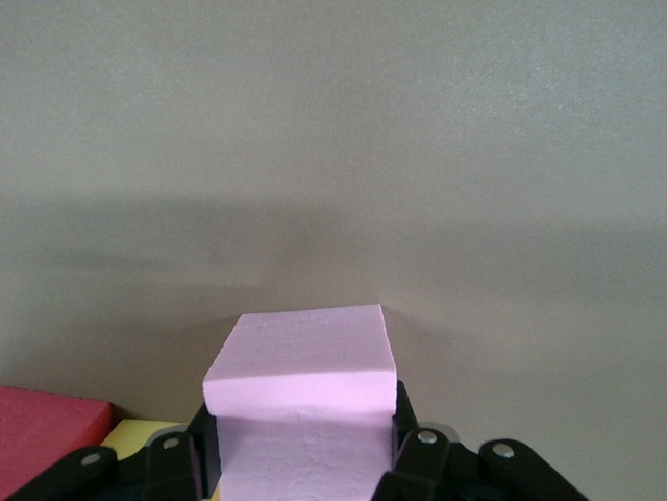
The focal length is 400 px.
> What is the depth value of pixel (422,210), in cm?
Estimated at 16.7 centimeters.
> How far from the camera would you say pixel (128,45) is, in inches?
Somewhere near 6.1 inches.
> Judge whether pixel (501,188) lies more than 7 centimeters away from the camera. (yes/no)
Yes.
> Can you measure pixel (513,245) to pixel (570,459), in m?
0.111 meters
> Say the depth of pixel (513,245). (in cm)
Approximately 16.9 centimeters.
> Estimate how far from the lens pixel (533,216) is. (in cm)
I'd estimate 16.6 centimeters.
